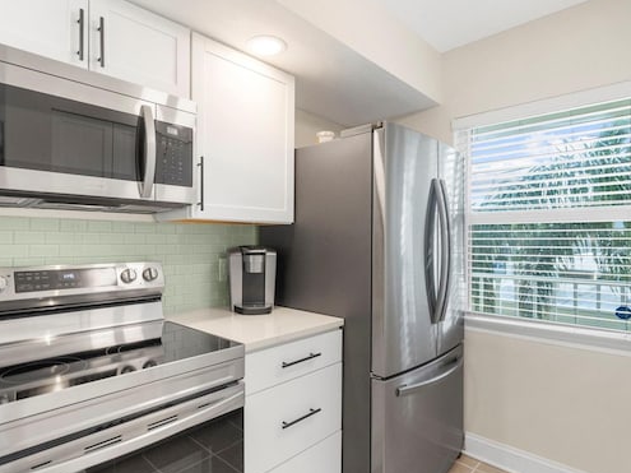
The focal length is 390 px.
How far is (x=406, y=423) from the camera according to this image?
1846 mm

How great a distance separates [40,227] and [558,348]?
8.43ft

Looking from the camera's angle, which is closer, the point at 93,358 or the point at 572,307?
the point at 93,358

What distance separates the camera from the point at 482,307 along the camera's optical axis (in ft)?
8.13

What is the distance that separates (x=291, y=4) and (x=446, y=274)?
1.48 metres

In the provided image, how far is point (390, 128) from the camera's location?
1.78 meters

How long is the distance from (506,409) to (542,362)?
1.17 ft

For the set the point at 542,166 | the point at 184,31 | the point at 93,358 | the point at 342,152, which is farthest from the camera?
the point at 542,166

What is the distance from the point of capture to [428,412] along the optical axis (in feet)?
6.62

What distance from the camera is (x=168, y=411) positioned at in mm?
1139

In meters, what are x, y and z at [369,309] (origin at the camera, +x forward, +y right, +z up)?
(1.79, 0.24, -0.33)

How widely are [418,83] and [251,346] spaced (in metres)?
1.81

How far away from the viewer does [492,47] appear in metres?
2.41

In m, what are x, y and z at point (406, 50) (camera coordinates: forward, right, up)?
(2.23, 0.50, 1.05)

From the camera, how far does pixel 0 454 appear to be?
81 centimetres

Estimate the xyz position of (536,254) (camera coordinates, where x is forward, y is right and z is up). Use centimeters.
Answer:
(228, 123, -10)

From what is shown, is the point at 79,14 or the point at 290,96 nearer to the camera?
the point at 79,14

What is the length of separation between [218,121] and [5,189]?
87 cm

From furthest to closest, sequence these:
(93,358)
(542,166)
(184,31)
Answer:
(542,166), (184,31), (93,358)

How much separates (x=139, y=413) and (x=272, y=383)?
565mm

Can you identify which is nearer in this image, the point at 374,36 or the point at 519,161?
the point at 374,36

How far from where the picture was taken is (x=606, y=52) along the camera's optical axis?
6.77 feet

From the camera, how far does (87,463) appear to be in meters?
0.95
